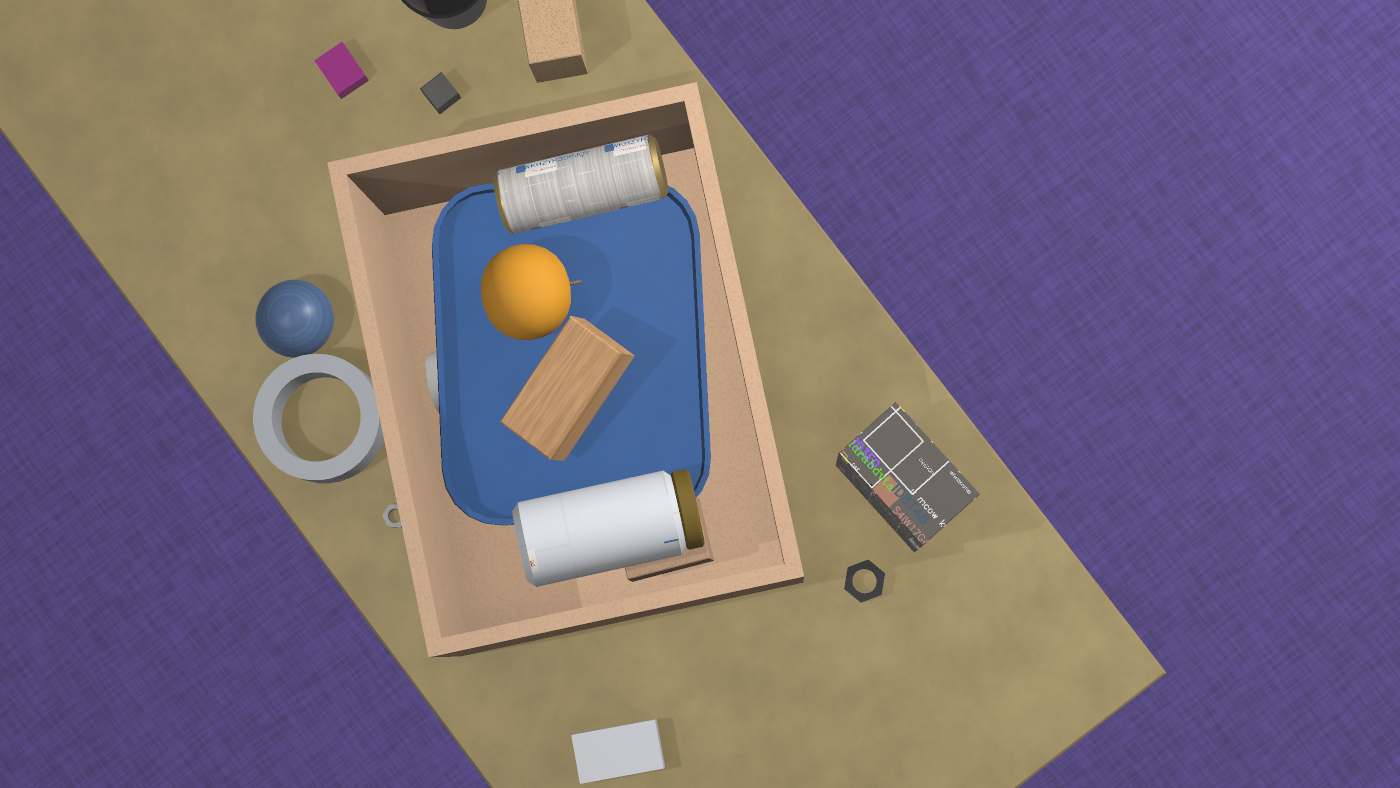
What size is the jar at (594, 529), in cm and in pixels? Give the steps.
Actual size ≈ 14.4 cm
Opposite edges: (519, 546), (697, 507)
Apparent size = √((697 − 519)² + (546 − 507)²) = 182 px
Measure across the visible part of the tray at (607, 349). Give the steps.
Actual size ≈ 22.0 cm
Opposite edges: (437, 357), (704, 345)
Apparent size = √((704 − 437)² + (357 − 345)²) = 267 px
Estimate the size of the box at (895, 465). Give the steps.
Actual size ≈ 9.9 cm
Opposite edges: (864, 431), (947, 523)
Apparent size = √((947 − 864)² + (523 − 431)²) = 124 px
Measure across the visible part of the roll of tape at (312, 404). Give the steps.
Actual size ≈ 11.1 cm
Opposite edges: (302, 355), (328, 482)
Apparent size = √((328 − 302)² + (482 − 355)²) = 130 px
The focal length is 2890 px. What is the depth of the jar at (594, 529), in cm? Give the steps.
Depth = focal length × actual size / apparent size = 2890 × 14.4 / 182 = 228.7 cm
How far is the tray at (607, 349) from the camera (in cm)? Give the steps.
Depth = focal length × actual size / apparent size = 2890 × 22.0 / 267 = 238.1 cm
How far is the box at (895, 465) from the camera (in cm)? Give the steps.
Depth = focal length × actual size / apparent size = 2890 × 9.9 / 124 = 230.7 cm
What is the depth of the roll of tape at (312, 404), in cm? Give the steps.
Depth = focal length × actual size / apparent size = 2890 × 11.1 / 130 = 246.8 cm
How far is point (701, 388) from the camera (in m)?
2.368
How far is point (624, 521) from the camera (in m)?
2.280
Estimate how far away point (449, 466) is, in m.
2.358
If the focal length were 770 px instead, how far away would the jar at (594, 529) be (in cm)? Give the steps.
Depth = focal length × actual size / apparent size = 770 × 14.4 / 182 = 60.9 cm
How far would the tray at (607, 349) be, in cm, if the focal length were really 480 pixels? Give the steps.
Depth = focal length × actual size / apparent size = 480 × 22.0 / 267 = 39.6 cm
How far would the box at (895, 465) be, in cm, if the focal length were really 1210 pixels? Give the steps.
Depth = focal length × actual size / apparent size = 1210 × 9.9 / 124 = 96.6 cm
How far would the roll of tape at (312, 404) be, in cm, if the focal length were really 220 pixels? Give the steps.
Depth = focal length × actual size / apparent size = 220 × 11.1 / 130 = 18.8 cm
